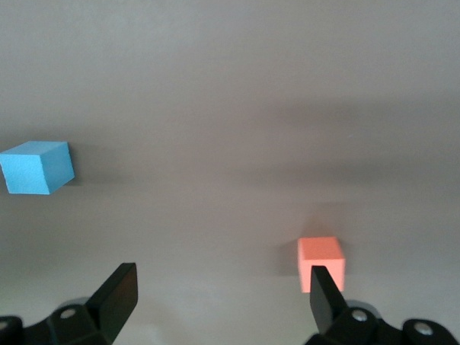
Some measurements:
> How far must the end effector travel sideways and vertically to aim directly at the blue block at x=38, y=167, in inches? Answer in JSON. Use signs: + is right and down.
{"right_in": -10.5, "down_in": -1.1}
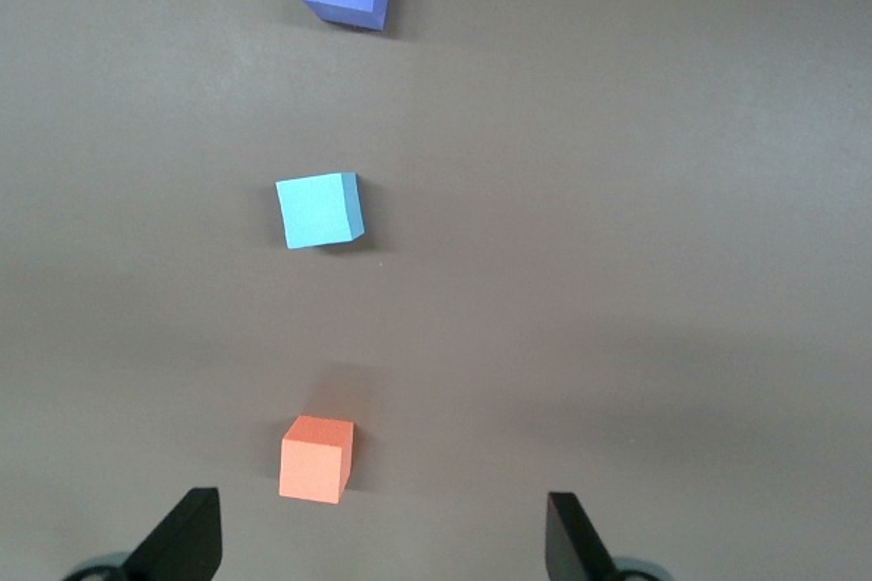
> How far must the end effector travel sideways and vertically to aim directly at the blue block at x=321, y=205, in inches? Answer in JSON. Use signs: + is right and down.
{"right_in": -2.9, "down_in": -4.1}
